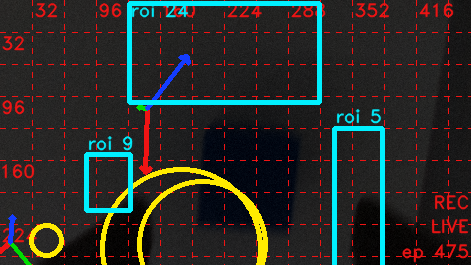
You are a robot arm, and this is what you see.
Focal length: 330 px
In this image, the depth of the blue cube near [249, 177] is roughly 16.7cm.
